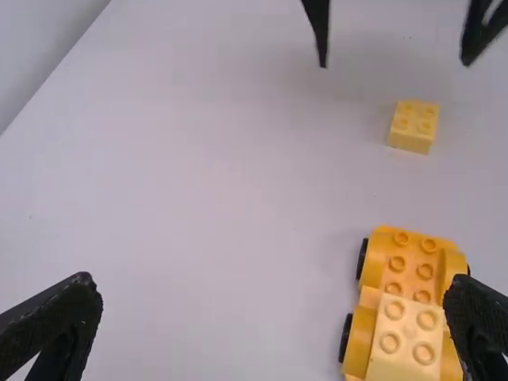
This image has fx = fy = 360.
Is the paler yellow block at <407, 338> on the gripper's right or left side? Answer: Right
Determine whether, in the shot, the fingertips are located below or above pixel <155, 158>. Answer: Below
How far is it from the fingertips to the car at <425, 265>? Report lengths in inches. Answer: ~5.9 inches
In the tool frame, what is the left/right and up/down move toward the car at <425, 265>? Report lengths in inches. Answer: Right: 3.6 inches, then down: 2.9 inches
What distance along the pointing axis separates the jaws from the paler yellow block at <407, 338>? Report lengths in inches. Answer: ~2.0 inches
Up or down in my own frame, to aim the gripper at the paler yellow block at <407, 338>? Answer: Down
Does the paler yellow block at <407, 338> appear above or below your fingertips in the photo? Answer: Below
